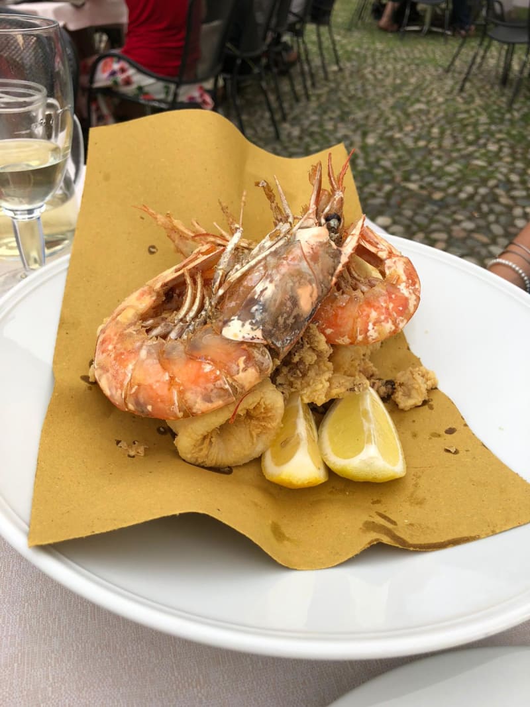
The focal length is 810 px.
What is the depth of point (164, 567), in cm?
27.5
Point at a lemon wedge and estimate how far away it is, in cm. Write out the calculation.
Location: (361, 439)
Endpoints: (338, 400), (385, 481)
Span in the image = √((385 − 338)² + (481 − 400)²) = 94 px
Real span ≈ 4.0 cm
Depth = focal length × real span ÷ span in the image = 810 × 4.0 ÷ 94 = 34.5 cm
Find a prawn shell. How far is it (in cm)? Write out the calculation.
Location: (281, 292)
Endpoints: (234, 340), (329, 241)
Span in the image = √((329 − 234)² + (340 − 241)²) = 137 px
Real span ≈ 5.9 cm
Depth = focal length × real span ÷ span in the image = 810 × 5.9 ÷ 137 = 34.9 cm
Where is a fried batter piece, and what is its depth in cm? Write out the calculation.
Location: (232, 429)
Endpoints: (179, 453), (283, 405)
Span in the image = √((283 − 179)² + (453 − 405)²) = 115 px
Real span ≈ 4.8 cm
Depth = focal length × real span ÷ span in the image = 810 × 4.8 ÷ 115 = 33.8 cm
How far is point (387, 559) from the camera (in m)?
0.29
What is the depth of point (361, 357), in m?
0.39
